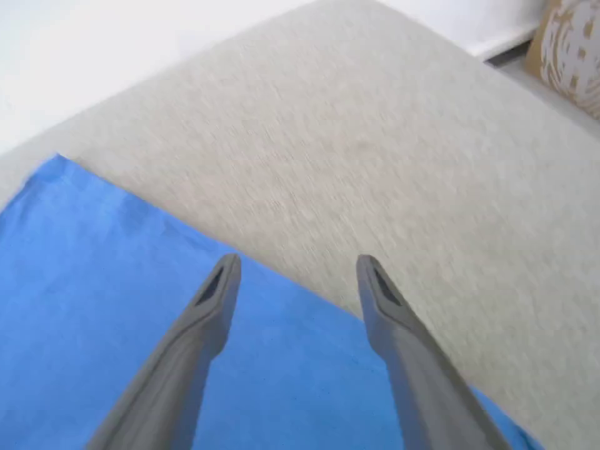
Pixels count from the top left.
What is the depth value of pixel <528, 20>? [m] 0.643 metres.
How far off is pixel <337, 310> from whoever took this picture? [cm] 15.4 centimetres.
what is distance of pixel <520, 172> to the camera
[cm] 17.7 centimetres.
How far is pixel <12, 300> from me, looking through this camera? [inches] 7.6 inches.
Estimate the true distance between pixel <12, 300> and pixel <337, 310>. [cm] 20.9 centimetres.
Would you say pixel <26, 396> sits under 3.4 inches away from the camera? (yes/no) No.
